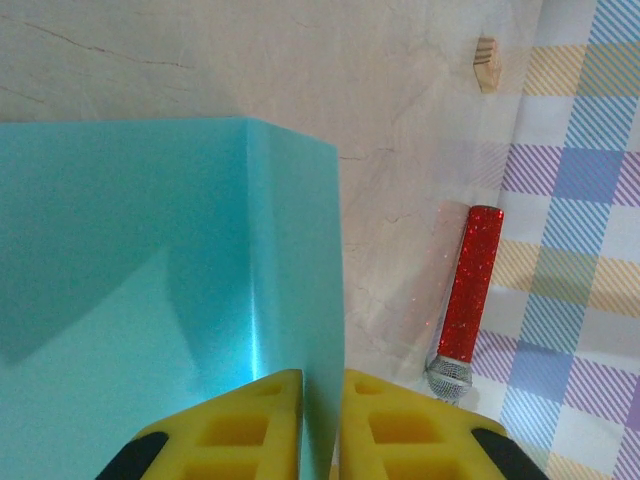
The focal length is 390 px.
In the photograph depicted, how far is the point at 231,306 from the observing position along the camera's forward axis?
0.481 ft

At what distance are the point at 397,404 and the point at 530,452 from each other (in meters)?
0.802

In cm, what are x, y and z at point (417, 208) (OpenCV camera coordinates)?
(8.4, -2.7, 32.0)

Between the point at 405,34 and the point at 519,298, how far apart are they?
24.04 inches

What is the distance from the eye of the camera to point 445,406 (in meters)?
0.071

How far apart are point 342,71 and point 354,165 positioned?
0.165 feet

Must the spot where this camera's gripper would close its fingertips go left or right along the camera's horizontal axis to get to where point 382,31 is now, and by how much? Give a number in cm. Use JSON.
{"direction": "right", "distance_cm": 3.6}

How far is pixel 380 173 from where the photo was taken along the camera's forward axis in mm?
248

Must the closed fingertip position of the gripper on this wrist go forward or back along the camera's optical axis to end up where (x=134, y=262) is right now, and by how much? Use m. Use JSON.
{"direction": "forward", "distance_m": 0.021}

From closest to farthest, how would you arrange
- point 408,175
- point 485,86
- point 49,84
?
point 49,84 → point 408,175 → point 485,86

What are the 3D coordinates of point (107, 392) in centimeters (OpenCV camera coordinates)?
(-6.2, 4.5, 11.6)

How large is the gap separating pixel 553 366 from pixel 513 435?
0.492ft

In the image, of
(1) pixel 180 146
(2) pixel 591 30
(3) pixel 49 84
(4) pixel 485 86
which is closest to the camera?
(3) pixel 49 84

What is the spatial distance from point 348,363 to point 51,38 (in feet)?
0.770

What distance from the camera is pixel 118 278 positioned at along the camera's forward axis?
0.111m

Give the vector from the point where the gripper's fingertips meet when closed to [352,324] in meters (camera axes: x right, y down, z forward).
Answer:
(0.024, 0.020, 0.166)

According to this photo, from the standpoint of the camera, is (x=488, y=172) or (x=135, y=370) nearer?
(x=135, y=370)

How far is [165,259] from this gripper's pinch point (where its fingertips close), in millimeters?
62

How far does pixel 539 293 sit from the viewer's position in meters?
0.689

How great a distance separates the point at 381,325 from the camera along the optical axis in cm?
30.7

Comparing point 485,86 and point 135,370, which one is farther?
point 485,86

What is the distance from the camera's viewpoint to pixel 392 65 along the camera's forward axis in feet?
0.755

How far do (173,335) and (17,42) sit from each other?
0.089 meters

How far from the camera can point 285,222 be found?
0.435 feet

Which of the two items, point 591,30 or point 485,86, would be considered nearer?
point 485,86

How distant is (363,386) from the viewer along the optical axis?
0.081 m

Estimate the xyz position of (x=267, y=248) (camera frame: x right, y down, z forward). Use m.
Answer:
(-0.017, 0.003, 0.141)
